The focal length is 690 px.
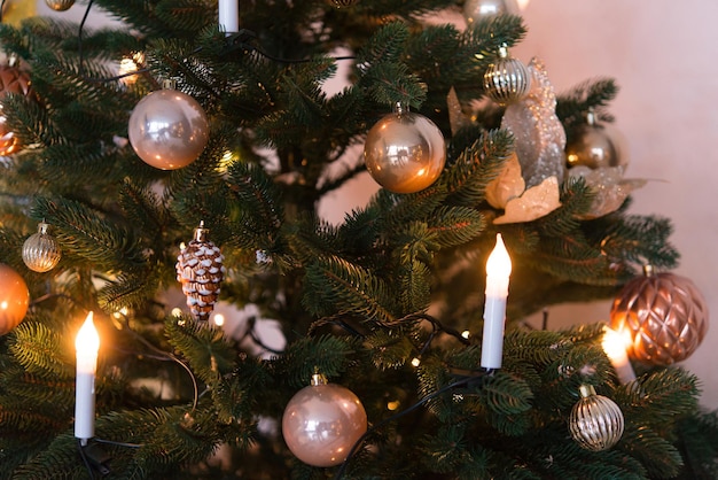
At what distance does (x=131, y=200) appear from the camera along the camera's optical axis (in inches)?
24.7

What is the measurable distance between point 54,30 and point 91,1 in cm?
17

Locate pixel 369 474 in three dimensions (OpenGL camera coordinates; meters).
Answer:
(0.01, -0.20, -0.58)

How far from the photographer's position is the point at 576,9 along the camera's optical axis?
1.06 metres

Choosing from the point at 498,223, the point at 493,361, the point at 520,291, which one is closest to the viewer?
the point at 493,361

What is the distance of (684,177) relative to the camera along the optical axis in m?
1.02

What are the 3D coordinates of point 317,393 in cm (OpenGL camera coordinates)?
(-3, -12, -56)

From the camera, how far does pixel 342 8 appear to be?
2.10 ft

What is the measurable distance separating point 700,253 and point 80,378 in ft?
2.86

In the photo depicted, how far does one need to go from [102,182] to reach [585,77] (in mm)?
734

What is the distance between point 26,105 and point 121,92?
93 mm

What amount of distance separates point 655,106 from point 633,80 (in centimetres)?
5

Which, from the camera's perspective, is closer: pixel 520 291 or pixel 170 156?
pixel 170 156

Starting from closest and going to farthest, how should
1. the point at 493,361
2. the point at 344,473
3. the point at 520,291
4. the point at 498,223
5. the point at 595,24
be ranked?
the point at 493,361 < the point at 344,473 < the point at 498,223 < the point at 520,291 < the point at 595,24

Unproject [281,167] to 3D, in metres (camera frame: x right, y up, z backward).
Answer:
(-0.09, 0.09, -0.81)

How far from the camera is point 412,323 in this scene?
0.58 m

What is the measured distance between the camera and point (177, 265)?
2.00ft

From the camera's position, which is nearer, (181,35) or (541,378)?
(541,378)

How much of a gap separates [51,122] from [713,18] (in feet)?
2.92

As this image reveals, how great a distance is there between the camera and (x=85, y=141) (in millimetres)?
703

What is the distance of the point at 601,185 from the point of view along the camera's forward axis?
2.43 ft

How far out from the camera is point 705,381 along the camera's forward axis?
1.00 metres

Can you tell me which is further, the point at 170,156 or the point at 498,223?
the point at 498,223
